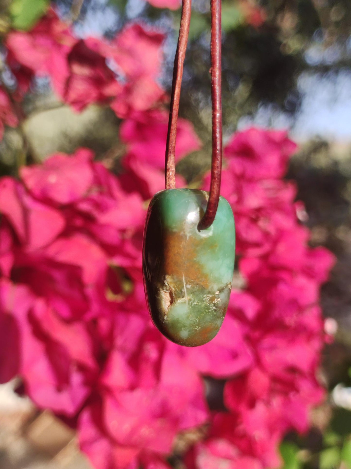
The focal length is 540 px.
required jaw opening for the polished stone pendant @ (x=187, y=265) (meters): 0.018
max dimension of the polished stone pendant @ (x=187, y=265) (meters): 0.032
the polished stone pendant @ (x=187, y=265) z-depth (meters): 0.110
